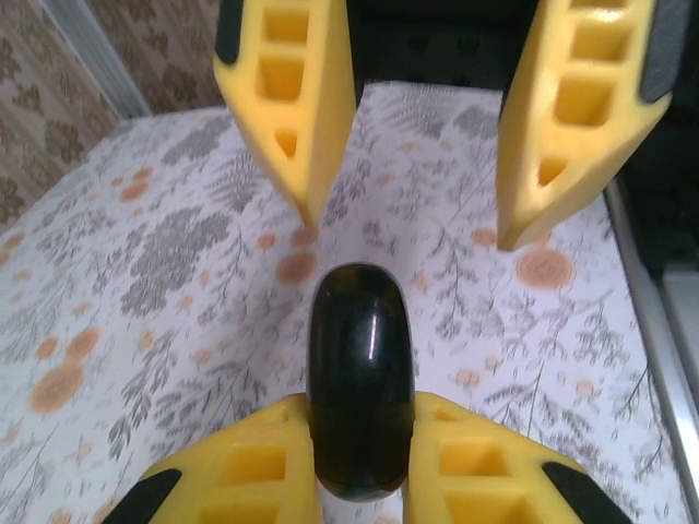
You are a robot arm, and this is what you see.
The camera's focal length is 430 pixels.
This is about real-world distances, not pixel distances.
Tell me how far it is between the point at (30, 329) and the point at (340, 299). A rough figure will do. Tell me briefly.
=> roughly 46cm
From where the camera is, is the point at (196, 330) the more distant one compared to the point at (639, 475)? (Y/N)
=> Y
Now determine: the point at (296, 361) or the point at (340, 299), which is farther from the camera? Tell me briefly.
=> The point at (296, 361).
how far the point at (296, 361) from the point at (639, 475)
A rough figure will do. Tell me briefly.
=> Looks like 21cm.
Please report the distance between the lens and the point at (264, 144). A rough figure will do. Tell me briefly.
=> 9cm, roughly.
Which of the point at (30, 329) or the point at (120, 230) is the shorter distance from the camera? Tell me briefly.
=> the point at (30, 329)
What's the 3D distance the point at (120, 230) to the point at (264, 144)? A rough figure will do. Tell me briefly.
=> I'd say 47cm.
